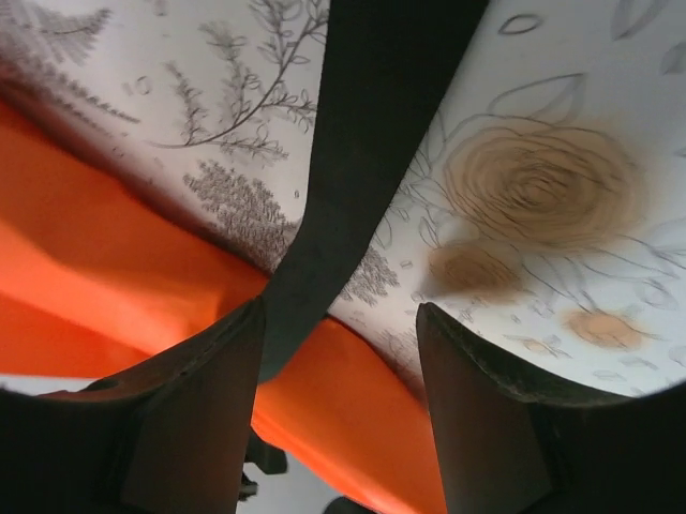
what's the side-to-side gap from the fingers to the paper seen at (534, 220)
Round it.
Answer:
Right: 2 inches
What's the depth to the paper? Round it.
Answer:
4 inches
